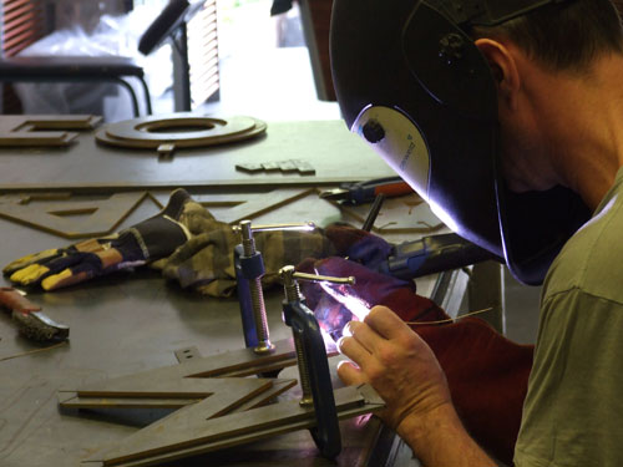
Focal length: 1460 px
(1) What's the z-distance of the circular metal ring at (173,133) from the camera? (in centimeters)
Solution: 256.0 centimeters.
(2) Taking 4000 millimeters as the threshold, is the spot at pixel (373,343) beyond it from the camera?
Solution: No.
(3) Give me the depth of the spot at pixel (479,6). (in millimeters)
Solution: 1307 millimeters.
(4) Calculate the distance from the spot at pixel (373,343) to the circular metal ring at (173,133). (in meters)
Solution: 1.175 meters.
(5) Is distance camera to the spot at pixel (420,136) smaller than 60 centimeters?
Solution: No.
